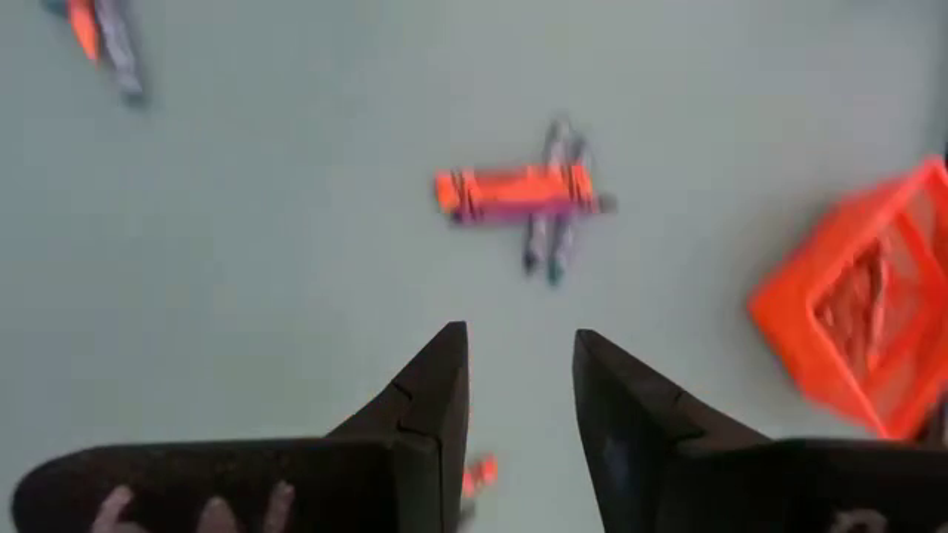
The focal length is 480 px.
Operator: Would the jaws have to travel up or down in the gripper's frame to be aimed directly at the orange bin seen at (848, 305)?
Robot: down
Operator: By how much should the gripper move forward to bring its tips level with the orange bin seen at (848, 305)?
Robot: 19.6cm
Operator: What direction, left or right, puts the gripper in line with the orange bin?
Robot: right
